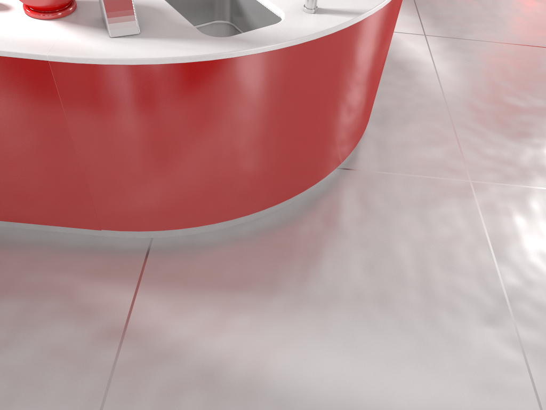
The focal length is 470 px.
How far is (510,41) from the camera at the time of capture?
11.3ft

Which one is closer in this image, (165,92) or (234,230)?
(165,92)

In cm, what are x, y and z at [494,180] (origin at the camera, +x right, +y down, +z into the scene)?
(114, -12, 243)

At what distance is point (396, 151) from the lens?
2.53 meters

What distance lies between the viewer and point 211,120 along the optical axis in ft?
5.19

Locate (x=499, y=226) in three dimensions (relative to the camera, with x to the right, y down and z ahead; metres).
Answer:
(1.07, 0.10, 2.22)

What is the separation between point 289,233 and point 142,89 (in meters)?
0.94

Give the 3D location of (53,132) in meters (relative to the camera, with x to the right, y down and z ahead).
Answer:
(-0.72, -0.24, 1.55)

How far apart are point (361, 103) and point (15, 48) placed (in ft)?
4.45

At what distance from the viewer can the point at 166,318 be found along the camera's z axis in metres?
1.78

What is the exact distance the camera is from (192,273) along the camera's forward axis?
6.31ft

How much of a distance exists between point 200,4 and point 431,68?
187 cm

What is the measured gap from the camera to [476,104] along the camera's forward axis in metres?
2.88

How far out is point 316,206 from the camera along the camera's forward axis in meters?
2.22

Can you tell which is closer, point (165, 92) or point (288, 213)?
point (165, 92)

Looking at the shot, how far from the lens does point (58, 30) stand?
1427 millimetres

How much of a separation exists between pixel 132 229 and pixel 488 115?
2.15 meters

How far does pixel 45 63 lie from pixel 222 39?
518 millimetres

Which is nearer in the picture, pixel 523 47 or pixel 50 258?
pixel 50 258

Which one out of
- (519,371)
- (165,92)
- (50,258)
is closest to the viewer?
(165,92)

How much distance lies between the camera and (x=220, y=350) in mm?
1713

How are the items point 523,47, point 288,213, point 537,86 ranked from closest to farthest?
point 288,213 → point 537,86 → point 523,47

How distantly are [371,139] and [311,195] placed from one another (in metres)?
0.57
